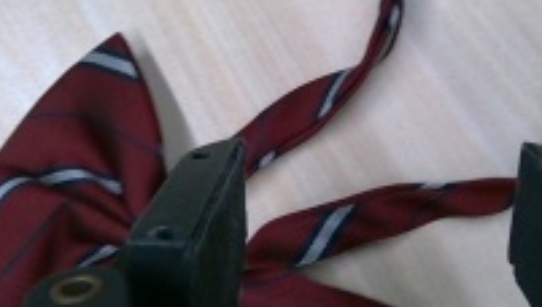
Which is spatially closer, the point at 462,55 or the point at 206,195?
the point at 206,195

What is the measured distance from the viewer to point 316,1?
0.590 ft

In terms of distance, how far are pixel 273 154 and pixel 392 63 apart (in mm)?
45

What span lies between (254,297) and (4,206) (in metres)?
0.07

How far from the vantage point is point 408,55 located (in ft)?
0.57

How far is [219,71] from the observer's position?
0.18m

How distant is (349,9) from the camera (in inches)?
7.00

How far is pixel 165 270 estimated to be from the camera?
2.79 inches

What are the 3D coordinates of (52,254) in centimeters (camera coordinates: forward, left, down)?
(16.4, 5.8, 2.7)

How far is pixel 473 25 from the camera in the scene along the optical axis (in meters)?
0.17

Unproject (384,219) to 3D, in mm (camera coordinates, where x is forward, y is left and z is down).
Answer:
(158, -31, 18)

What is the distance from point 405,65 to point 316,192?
0.152 ft

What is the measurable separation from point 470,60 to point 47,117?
0.12m

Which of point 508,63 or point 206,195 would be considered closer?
point 206,195

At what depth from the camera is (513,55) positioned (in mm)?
168

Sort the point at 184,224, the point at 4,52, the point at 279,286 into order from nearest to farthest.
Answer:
the point at 184,224
the point at 279,286
the point at 4,52

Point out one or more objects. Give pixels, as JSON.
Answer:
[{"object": "red bow tie", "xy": [90, 254]}]

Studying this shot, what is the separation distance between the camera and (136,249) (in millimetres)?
71
